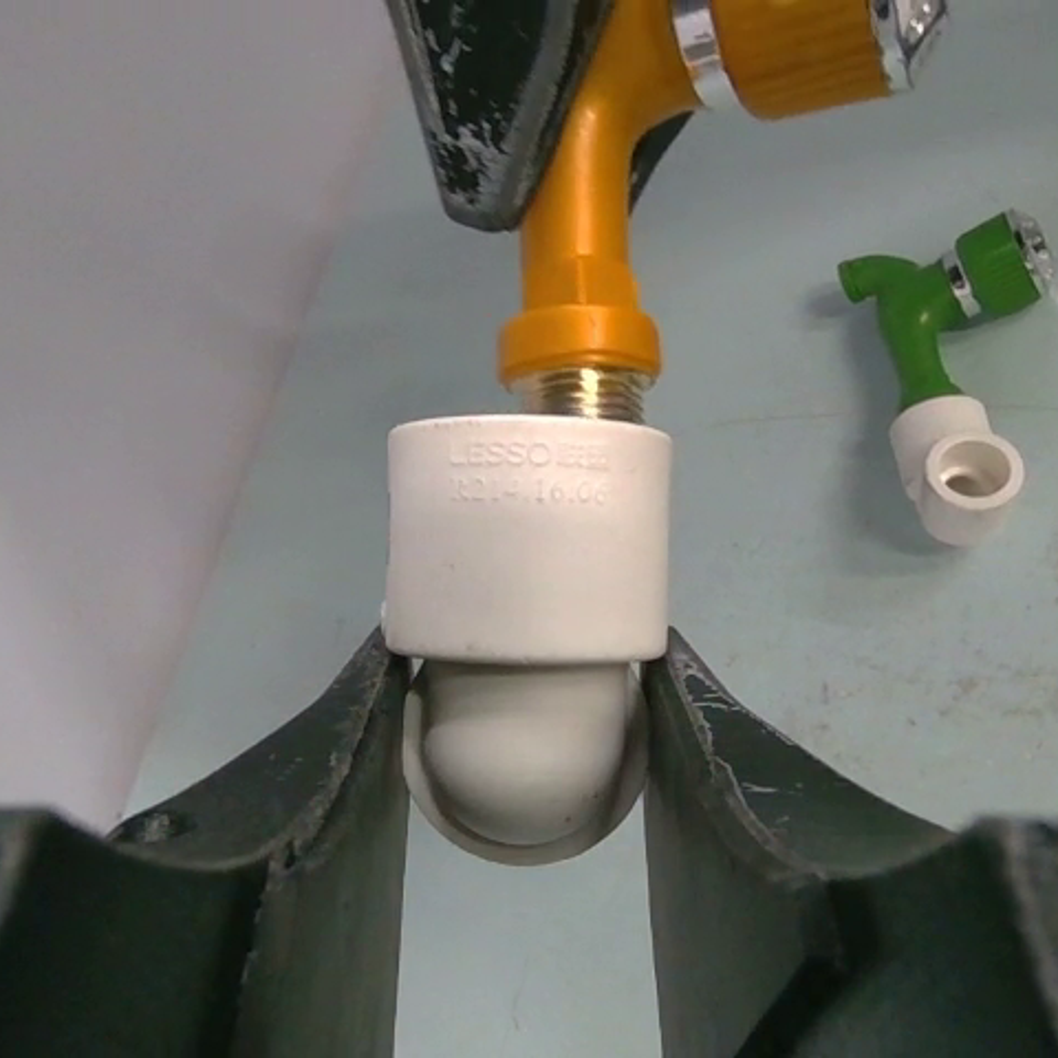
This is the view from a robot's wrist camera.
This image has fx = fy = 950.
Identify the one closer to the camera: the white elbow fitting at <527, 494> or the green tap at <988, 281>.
white elbow fitting
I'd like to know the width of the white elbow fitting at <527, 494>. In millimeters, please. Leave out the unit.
34
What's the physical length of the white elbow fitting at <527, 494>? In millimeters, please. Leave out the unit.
56
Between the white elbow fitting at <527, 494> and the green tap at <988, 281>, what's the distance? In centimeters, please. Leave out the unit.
33.9
